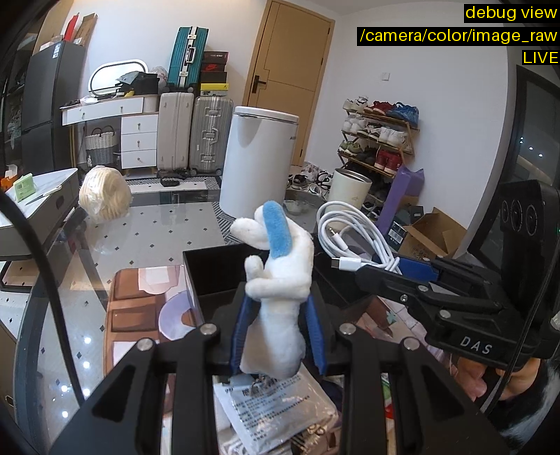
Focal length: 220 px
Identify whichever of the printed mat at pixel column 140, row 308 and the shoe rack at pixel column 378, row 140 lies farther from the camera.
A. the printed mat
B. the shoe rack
B.

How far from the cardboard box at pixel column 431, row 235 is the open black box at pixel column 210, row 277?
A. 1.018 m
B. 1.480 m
B.

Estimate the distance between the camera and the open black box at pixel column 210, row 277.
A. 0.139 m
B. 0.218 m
B.

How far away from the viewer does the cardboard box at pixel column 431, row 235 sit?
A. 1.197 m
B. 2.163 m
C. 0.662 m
A.

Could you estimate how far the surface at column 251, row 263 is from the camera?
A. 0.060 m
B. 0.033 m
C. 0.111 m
C.

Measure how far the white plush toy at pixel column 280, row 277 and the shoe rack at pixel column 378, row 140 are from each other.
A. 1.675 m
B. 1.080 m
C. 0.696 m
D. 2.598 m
A.

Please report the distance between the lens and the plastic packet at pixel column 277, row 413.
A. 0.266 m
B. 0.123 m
B.

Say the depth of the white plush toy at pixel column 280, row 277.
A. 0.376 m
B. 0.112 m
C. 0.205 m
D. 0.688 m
B.

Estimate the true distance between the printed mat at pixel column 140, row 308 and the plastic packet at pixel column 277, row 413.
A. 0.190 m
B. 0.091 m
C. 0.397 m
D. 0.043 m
A.

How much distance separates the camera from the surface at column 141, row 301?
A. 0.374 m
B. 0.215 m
B.

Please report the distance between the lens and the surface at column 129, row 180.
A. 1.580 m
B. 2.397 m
A.

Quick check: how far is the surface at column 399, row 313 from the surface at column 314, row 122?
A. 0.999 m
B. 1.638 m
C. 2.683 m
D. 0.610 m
C.

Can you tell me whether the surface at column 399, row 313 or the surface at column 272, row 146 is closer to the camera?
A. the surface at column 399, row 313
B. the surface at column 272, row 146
A.

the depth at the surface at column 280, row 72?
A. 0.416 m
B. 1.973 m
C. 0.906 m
B.

